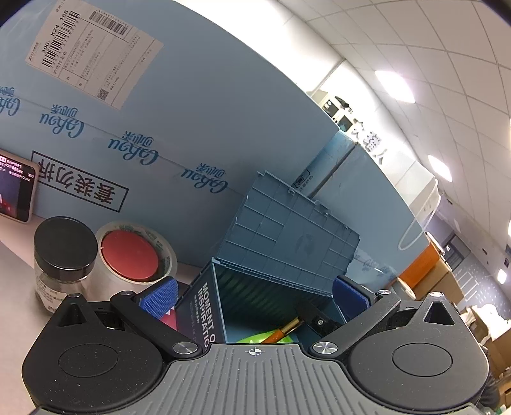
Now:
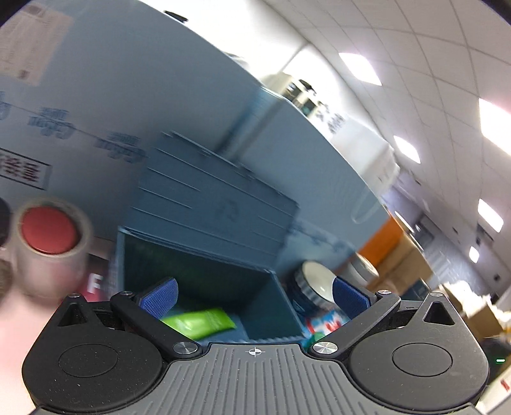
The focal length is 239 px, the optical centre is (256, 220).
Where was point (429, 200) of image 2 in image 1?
[460, 220]
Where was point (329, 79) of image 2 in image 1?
[364, 97]
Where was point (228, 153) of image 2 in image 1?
[306, 190]
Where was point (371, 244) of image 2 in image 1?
[410, 269]
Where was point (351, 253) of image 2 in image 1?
[393, 278]
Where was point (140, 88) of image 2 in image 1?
[231, 124]
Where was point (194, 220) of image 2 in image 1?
[277, 252]
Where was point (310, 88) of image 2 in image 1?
[347, 106]
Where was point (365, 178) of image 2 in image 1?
[413, 209]
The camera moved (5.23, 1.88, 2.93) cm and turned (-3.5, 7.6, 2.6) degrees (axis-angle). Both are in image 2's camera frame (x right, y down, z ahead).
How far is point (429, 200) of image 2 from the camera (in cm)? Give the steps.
In image 1: (460, 220)
Lens distortion: too large to triangulate
Estimated depth ≈ 496.2 cm
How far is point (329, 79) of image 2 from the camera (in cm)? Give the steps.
In image 1: (364, 97)
Lens distortion: too large to triangulate
Estimated depth ≈ 370.6 cm
